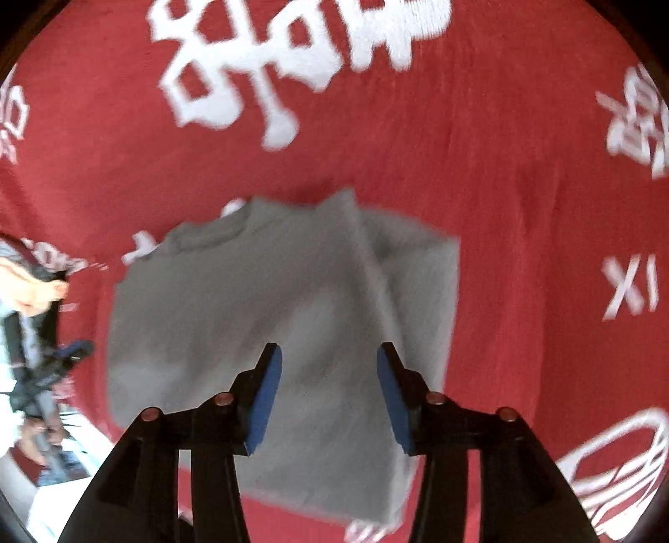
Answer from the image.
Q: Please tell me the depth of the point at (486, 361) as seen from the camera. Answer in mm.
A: About 176 mm.
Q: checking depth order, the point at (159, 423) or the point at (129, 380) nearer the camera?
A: The point at (159, 423).
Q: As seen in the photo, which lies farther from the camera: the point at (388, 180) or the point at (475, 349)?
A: The point at (388, 180).
